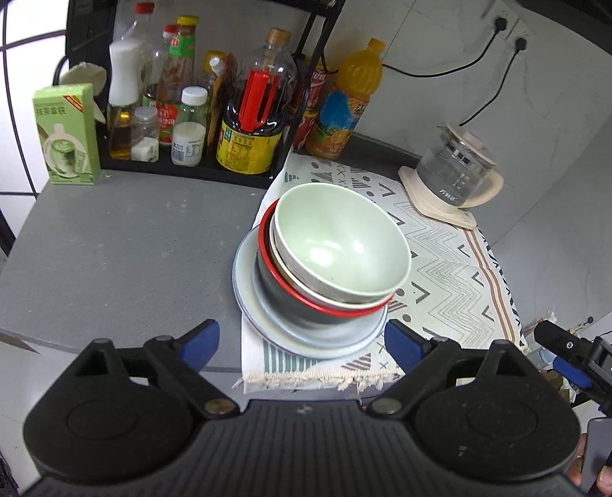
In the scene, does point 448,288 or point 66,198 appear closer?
point 66,198

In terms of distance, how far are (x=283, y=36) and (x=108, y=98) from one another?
0.28 m

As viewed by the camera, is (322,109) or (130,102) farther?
(322,109)

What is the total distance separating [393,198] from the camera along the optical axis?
576mm

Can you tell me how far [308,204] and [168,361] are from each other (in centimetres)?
25.8

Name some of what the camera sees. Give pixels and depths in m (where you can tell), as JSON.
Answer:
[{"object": "pale green bowl", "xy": [340, 245], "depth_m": 0.344}, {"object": "green carton", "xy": [67, 134]}, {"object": "pale blue plate", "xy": [306, 340], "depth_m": 0.288}, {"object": "red-rimmed bowl", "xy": [304, 307], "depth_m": 0.264}, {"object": "orange juice bottle", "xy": [344, 107], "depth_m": 0.471}]

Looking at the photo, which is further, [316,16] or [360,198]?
[316,16]

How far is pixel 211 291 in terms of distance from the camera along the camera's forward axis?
33.0 centimetres

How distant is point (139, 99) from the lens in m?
0.33

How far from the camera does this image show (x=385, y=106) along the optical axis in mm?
560

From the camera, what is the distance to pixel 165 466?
38mm

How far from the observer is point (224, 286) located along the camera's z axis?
1.116 feet

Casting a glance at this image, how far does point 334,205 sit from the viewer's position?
0.33 m

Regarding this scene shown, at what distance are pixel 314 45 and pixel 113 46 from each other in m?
0.36

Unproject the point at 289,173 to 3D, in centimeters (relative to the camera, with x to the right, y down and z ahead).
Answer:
(-2.4, -14.8, 50.0)

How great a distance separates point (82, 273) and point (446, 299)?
56.6cm

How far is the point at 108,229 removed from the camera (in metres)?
0.32

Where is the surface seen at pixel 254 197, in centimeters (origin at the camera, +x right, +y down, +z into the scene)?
(-7.7, -9.2, 44.4)
